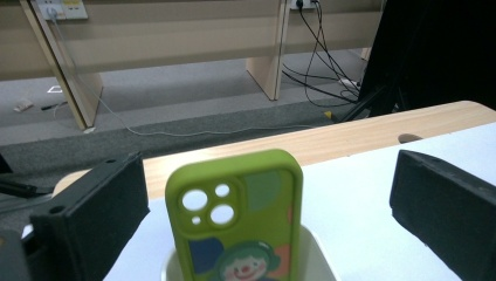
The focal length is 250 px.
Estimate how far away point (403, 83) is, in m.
1.35
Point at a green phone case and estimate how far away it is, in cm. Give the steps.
Pixel: (236, 217)
Edge pixels: (169, 214), (300, 214)
Size in pixels = 300 - 169 = 131 px
Actual size ≈ 7.5 cm
Distance from the camera = focal length * actual size / size in pixels = 250 * 7.5 / 131 = 14.3 cm
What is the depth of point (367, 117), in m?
1.49
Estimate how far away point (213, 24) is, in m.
1.38
